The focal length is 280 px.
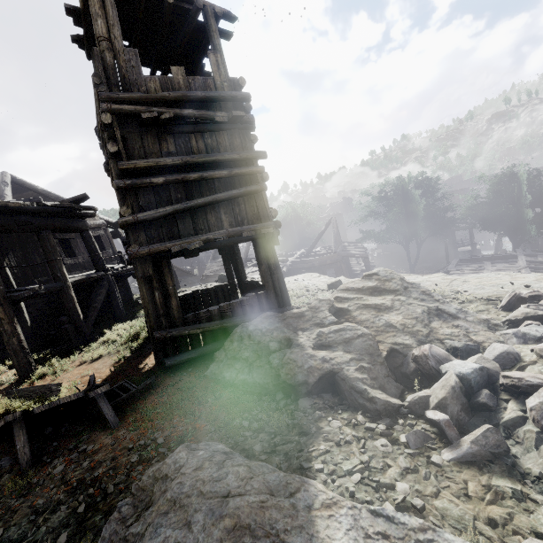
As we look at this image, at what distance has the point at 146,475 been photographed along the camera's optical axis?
2.90 metres

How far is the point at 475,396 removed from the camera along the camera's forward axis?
3.59 m

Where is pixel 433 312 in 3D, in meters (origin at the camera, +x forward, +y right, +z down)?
(5.36, 3.04, 0.77)

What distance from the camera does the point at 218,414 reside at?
4613mm

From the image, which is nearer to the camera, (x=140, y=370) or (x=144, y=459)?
(x=144, y=459)

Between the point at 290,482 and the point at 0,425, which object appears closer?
the point at 290,482

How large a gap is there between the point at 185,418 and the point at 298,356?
7.09 feet

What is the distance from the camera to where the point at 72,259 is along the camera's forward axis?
13559 millimetres

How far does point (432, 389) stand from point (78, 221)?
13.1 m

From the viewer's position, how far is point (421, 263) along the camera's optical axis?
43138mm

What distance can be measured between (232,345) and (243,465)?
11.9ft

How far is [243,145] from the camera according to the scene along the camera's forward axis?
24.7 ft

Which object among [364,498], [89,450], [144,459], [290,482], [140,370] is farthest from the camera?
[140,370]

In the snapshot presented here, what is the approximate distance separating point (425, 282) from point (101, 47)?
11215mm

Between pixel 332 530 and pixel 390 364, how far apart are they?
10.5 ft

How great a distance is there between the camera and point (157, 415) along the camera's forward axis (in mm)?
4752

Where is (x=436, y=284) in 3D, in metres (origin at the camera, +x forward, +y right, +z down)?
(8.95, 5.15, 0.42)

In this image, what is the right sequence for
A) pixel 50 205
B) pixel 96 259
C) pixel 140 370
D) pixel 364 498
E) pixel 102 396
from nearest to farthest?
pixel 364 498
pixel 102 396
pixel 140 370
pixel 50 205
pixel 96 259

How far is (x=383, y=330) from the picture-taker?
17.0 feet

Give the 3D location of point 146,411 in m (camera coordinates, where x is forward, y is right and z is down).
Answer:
(5.08, -2.27, 2.55)

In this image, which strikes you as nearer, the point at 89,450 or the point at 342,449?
the point at 342,449

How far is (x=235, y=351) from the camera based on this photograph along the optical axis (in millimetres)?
5996

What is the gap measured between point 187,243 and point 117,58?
4304 mm
